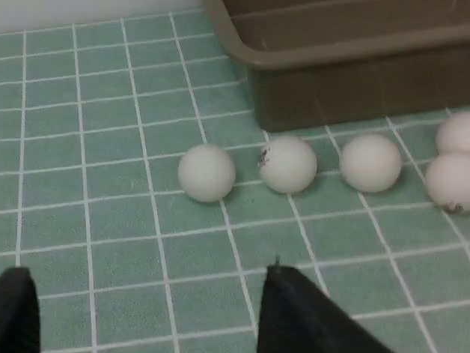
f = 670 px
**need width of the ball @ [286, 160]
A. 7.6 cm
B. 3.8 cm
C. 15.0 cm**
B

